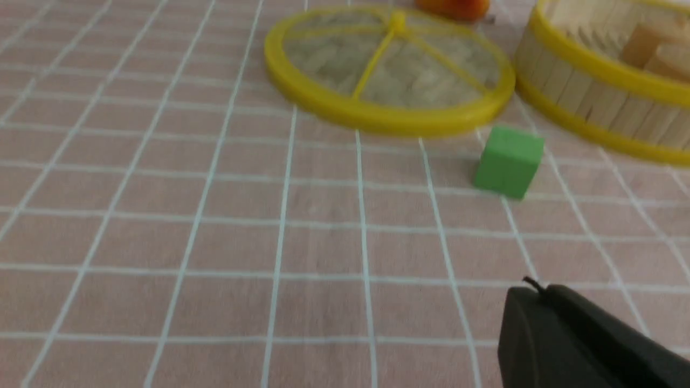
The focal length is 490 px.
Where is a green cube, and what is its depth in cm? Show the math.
Pixel: (513, 150)
Opposite edges: (500, 193), (519, 130)
Size in the image = sqrt((519 - 500)^2 + (193 - 130)^2) = 66 px
Physical size ≈ 4.3 cm
Depth = focal length * physical size / size in the image = 490 * 4.3 / 66 = 31.9 cm
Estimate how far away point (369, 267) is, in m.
0.265
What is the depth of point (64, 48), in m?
0.399
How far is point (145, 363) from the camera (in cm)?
21.2
